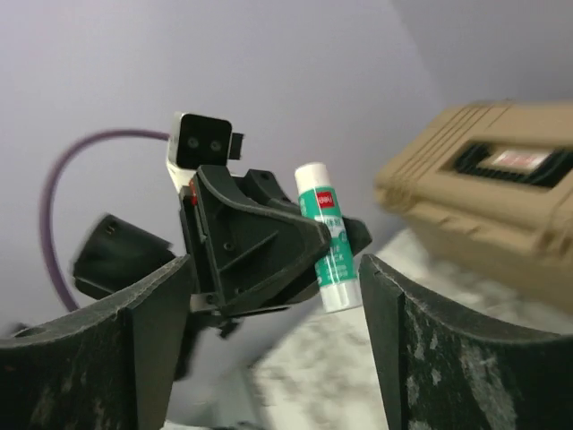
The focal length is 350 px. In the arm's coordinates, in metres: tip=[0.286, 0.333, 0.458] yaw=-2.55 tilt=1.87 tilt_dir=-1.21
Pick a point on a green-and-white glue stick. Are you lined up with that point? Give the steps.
Green-and-white glue stick: at (337, 275)
Spot straight below the gripper: (320, 310)
Error right in the image ≈ 0.015 m
Error up in the image ≈ 0.007 m
Image right, in the arm's axes = (cos(yaw), sin(yaw)) = (cos(-2.55), sin(-2.55)) = (-0.830, -0.558)
Image up, in the arm's axes = (-sin(yaw), cos(yaw)) = (0.558, -0.830)
Move = error right × image right + error up × image up = 0.015 × (-0.830, -0.558) + 0.007 × (0.558, -0.830) = (-0.009, -0.014) m
Goal = tip + move = (0.286, 0.333) + (-0.009, -0.014) = (0.277, 0.319) m
Distance to move = √((-0.009)² + (-0.014)²) = 0.017 m
Lined up (within 0.02 m)? 0.017 < 0.02, so yes
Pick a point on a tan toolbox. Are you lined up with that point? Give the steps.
Tan toolbox: at (480, 187)
Spot straight below the gripper: (320, 310)
Error right in the image ≈ 0.144 m
Error up in the image ≈ 0.279 m
Image right, in the arm's axes = (cos(yaw), sin(yaw)) = (cos(-2.55), sin(-2.55)) = (-0.830, -0.558)
Image up, in the arm's axes = (-sin(yaw), cos(yaw)) = (0.558, -0.830)
Move = error right × image right + error up × image up = 0.144 × (-0.830, -0.558) + 0.279 × (0.558, -0.830) = (0.036, -0.312) m
Goal = tip + move = (0.286, 0.333) + (0.036, -0.312) = (0.322, 0.021) m
Distance to move = √(0.036² + (-0.312)²) = 0.314 m
Lined up (within 0.02 m)? 0.314 ≥ 0.02, so no
